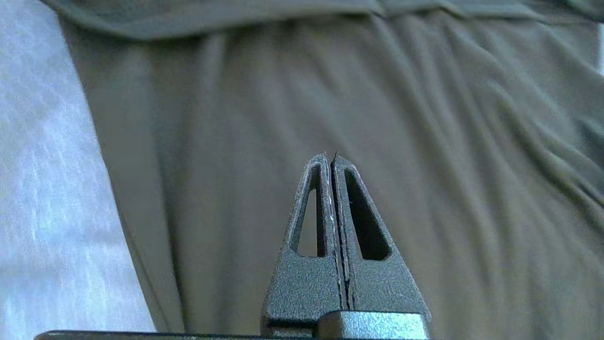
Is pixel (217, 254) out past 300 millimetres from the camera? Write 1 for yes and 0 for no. 0
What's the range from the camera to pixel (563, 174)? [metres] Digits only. 0.246
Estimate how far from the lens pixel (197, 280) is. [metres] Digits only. 0.153
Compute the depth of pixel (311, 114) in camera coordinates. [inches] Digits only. 7.7
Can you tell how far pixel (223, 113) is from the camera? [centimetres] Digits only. 17.6
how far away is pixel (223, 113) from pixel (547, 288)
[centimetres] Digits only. 28.1
